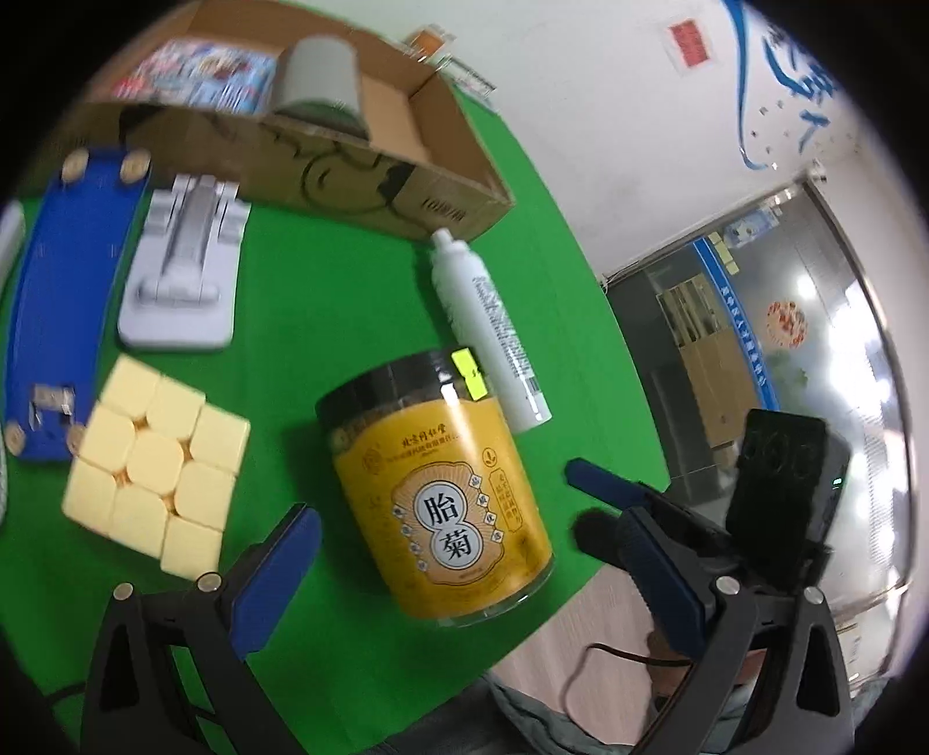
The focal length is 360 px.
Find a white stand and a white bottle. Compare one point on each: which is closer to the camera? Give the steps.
White stand: pixel (186, 262), depth ≈ 12.8 cm
White bottle: pixel (494, 326), depth ≈ 25.4 cm
Depths: 12.8 < 25.4
Closer: white stand
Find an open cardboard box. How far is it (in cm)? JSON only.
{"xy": [349, 157], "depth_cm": 17.8}
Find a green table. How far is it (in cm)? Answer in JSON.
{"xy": [326, 291], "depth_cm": 21.6}
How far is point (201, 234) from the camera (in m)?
0.135
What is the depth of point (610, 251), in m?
1.991
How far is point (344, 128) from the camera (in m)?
0.160
